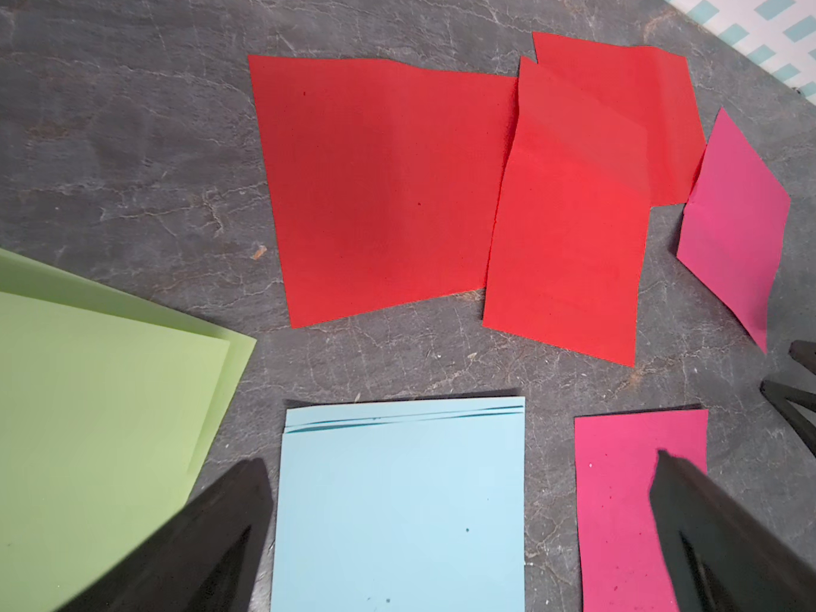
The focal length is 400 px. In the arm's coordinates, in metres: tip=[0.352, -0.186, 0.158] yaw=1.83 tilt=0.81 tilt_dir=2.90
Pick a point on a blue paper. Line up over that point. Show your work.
Blue paper: pixel (399, 530)
Going straight down, the gripper lands at: (337, 414)
Gap right in the picture ≈ 0.038 m
Gap up in the picture ≈ -0.060 m
Picture right, in the arm's axes = (cos(yaw), sin(yaw)) = (cos(1.83), sin(1.83)) = (-0.256, 0.967)
Picture up, in the arm's axes = (-sin(yaw), cos(yaw)) = (-0.967, -0.256)
Move = gap right × picture right + gap up × picture up = 0.038 × (-0.256, 0.967) + (-0.060) × (-0.967, -0.256) = (0.048, 0.052) m
New position = tip + move = (0.352, -0.186) + (0.048, 0.052) = (0.400, -0.134) m
Distance to move = √(0.048² + 0.052²) = 0.071 m
Lined up already (within 0.02 m)? 0.071 ≥ 0.02, so no
